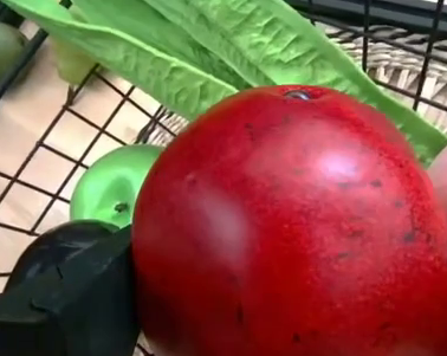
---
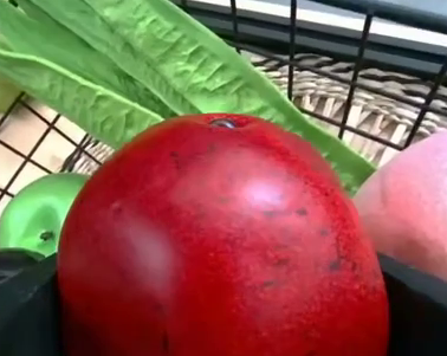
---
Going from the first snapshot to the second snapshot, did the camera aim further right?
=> yes
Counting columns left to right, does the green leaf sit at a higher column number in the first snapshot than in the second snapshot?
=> yes
